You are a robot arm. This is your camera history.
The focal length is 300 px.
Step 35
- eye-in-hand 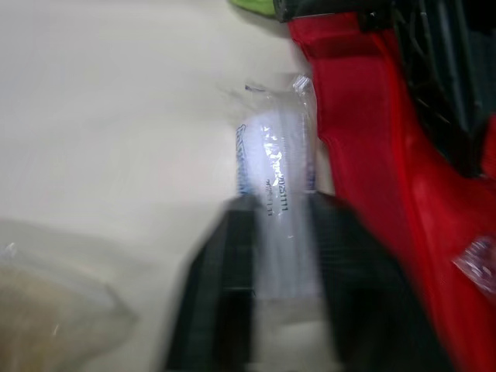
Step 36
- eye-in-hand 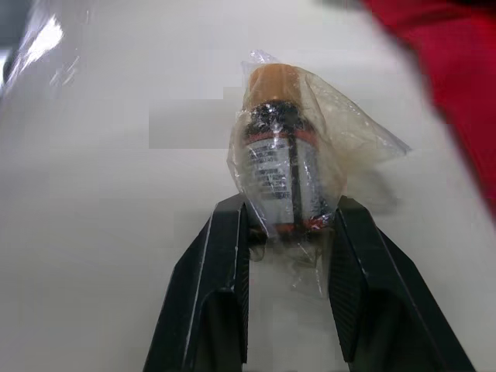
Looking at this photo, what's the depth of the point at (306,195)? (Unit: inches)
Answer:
3.1 inches
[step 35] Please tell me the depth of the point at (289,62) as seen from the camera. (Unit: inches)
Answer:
5.9 inches
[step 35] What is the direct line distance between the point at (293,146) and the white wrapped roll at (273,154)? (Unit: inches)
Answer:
0.3 inches
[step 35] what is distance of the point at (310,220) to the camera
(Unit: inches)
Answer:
3.2 inches
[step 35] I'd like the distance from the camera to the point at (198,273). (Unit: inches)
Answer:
2.6 inches
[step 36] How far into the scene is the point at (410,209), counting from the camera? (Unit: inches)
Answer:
4.7 inches
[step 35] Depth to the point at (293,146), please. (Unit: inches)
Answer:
4.4 inches
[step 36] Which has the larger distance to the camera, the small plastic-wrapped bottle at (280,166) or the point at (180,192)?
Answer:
the point at (180,192)
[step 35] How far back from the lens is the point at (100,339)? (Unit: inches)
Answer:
3.6 inches
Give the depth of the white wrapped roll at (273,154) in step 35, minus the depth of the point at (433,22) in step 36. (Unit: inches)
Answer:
-1.8 inches
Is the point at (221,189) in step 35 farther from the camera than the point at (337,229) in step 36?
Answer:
yes
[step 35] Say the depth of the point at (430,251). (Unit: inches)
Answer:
3.8 inches
